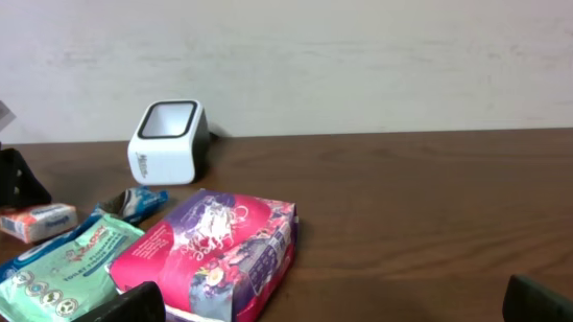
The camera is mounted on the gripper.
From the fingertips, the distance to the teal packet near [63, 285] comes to 28.5 centimetres.
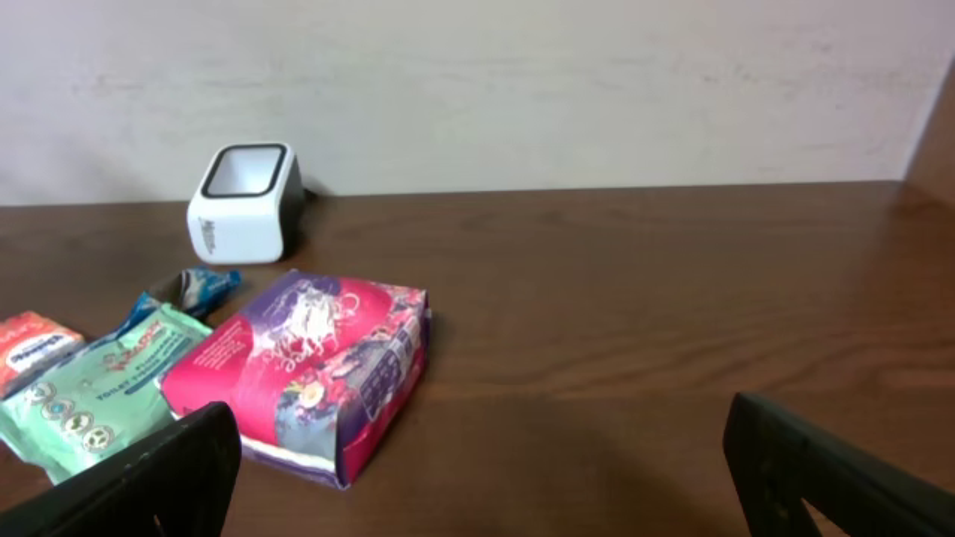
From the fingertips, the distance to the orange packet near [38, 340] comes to 38.9 centimetres.
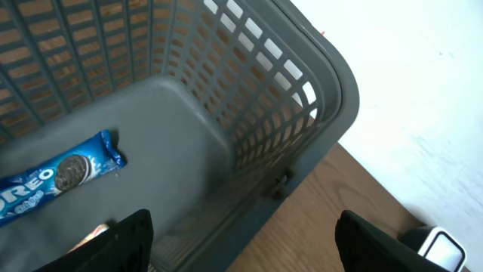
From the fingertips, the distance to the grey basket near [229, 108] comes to 33.0 centimetres.
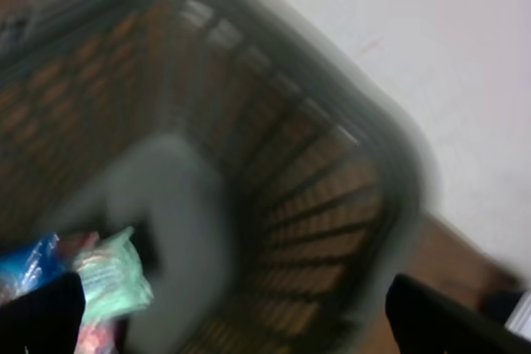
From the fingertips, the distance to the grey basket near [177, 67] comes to 31.3 centimetres.
